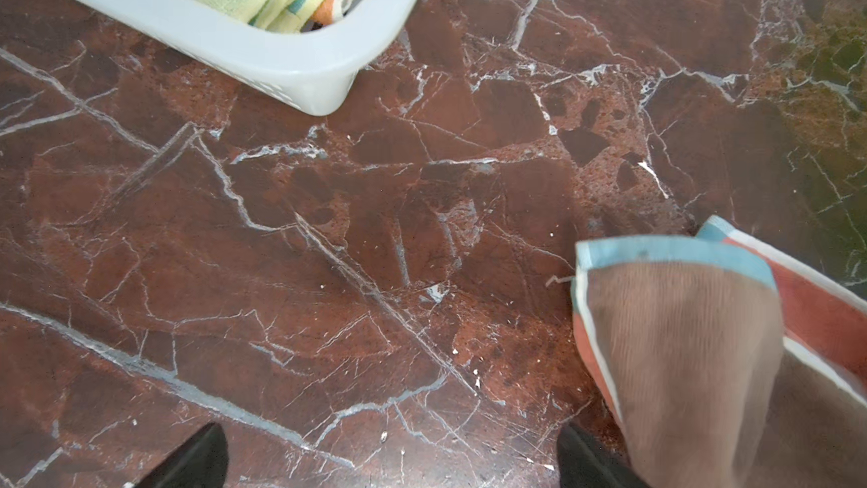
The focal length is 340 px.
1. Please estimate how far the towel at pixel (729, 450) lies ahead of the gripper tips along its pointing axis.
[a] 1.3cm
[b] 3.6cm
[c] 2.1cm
[b]
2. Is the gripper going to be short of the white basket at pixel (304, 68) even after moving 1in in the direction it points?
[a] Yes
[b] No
[a]
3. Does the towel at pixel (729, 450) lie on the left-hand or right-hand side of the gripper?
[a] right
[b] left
[a]
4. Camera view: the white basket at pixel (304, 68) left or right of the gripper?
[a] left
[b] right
[a]
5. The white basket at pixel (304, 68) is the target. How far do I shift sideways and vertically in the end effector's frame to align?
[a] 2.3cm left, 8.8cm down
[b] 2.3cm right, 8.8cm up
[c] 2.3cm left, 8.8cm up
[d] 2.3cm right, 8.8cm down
[c]
